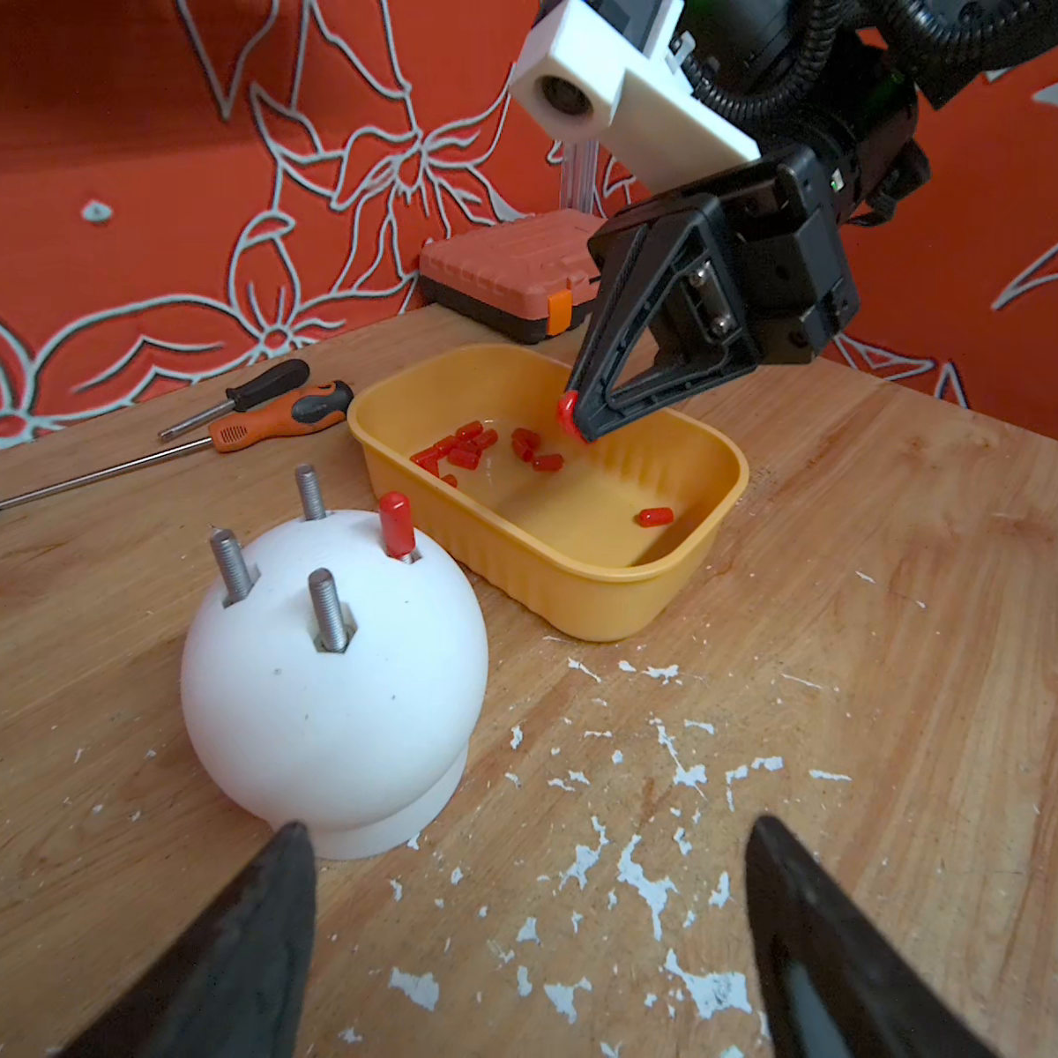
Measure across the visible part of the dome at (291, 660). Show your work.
True size: about 10.7 cm
Edge pixels: (193, 620), (470, 735)
Apparent size = sqrt((470 - 193)^2 + (735 - 620)^2) = 300 px
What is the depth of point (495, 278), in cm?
61.9
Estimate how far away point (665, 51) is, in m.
0.201
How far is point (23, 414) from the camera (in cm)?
47.7
